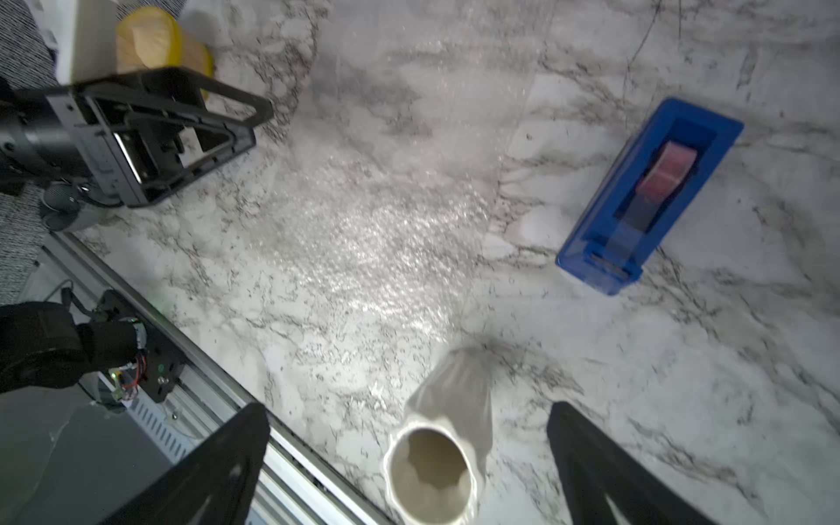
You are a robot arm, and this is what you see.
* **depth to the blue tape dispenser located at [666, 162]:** 232 millimetres.
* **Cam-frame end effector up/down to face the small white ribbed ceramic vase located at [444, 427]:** Down.
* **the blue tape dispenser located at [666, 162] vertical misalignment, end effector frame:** 46 millimetres up.
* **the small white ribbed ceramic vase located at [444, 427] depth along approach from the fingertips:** 44 millimetres.
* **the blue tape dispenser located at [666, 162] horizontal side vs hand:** Right.
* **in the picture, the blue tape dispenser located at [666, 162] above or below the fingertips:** Above.
